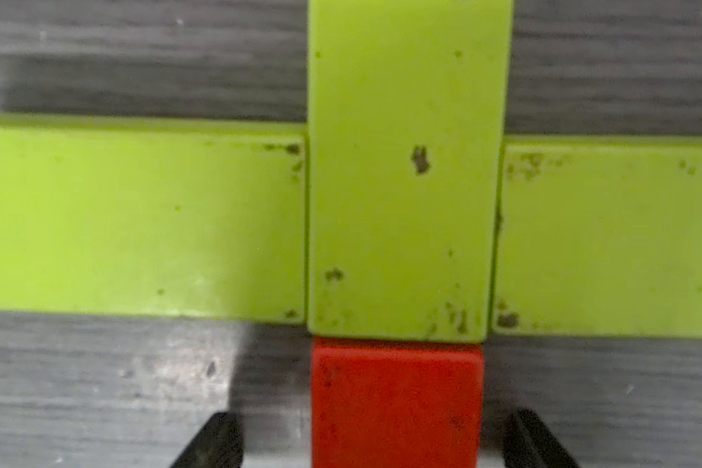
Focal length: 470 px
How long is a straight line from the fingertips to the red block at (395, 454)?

About 0.7 inches from the red block at (395, 454).

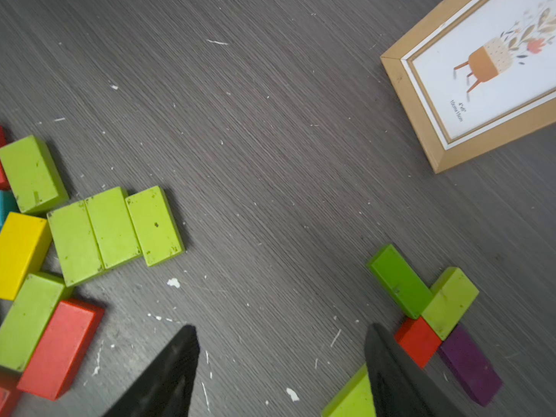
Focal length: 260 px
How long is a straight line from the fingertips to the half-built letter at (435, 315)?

About 7.6 inches from the half-built letter at (435, 315).

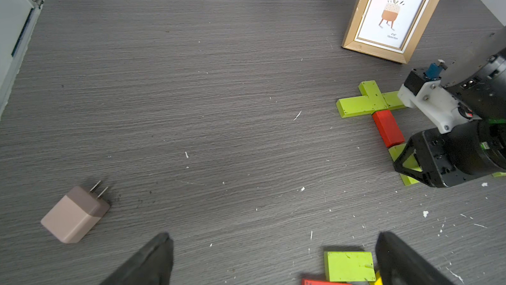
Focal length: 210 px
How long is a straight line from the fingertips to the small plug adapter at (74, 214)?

About 10.6 inches from the small plug adapter at (74, 214).

